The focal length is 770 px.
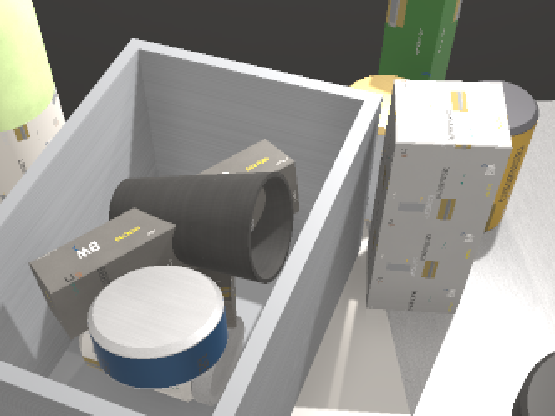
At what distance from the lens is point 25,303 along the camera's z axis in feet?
1.746

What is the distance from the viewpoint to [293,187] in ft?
1.832

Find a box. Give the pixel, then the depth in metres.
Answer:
(425, 2), 0.662 metres

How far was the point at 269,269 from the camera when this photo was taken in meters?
0.533

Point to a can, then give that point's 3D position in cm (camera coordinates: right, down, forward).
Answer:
(157,326), at (-7.1, 7.0, 44.9)

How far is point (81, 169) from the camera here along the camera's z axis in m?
0.563

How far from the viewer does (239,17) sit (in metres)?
1.136

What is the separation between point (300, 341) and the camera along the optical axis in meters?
0.524
